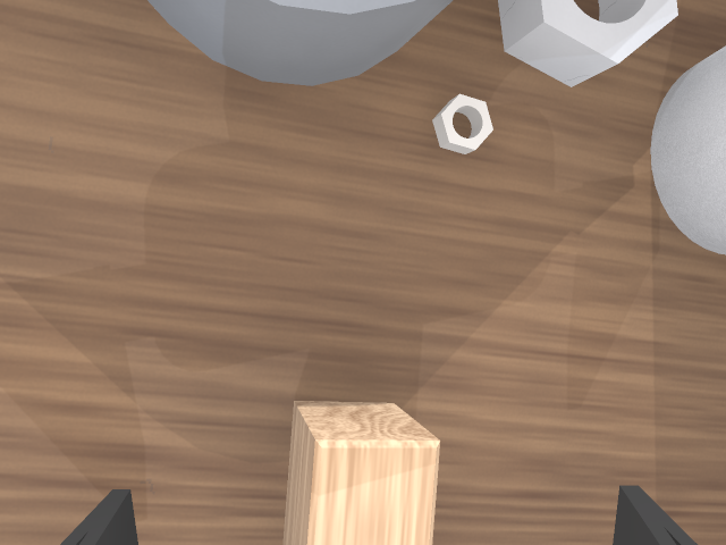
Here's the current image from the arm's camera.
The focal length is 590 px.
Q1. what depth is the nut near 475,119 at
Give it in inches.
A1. 6.1 inches

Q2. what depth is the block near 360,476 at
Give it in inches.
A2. 4.5 inches

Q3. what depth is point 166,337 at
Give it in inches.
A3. 5.5 inches

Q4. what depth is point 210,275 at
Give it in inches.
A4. 5.6 inches

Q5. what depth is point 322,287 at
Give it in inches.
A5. 5.9 inches

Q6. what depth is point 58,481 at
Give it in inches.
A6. 5.3 inches

